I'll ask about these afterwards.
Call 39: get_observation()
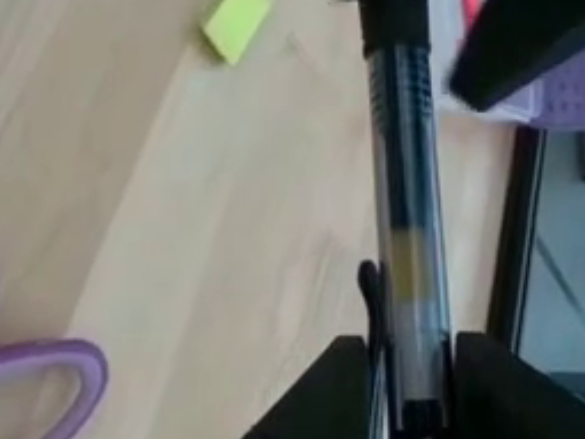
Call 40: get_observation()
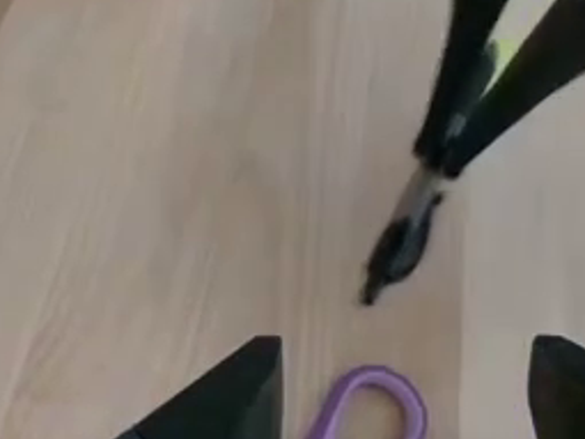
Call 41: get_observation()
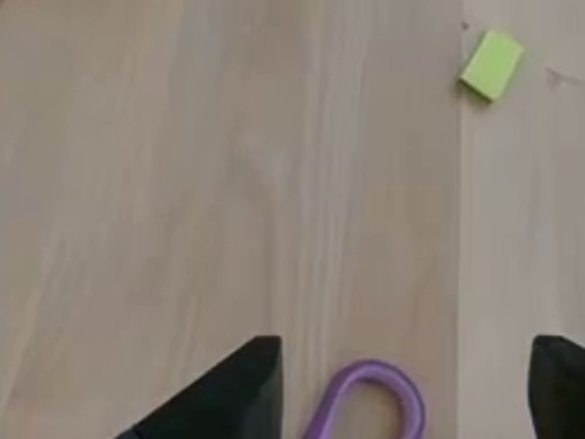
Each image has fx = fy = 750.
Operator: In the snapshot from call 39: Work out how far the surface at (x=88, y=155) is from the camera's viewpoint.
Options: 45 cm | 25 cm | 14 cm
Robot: 25 cm
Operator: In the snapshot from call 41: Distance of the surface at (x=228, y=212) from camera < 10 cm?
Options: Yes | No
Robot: No
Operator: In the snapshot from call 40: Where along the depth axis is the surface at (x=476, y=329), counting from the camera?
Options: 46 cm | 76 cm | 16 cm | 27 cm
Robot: 27 cm
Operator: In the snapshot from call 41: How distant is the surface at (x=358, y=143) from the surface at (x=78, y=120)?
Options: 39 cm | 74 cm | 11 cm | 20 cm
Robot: 11 cm
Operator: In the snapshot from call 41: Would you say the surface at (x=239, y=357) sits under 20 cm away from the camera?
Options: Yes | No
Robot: Yes
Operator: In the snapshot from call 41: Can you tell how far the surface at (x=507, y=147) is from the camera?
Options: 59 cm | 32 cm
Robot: 32 cm
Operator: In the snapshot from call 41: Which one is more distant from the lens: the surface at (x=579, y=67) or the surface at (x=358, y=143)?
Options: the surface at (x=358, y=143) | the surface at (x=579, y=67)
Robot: the surface at (x=579, y=67)
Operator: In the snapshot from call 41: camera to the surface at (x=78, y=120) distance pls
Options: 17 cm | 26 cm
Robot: 26 cm
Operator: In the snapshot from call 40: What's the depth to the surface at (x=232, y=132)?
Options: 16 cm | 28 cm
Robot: 28 cm
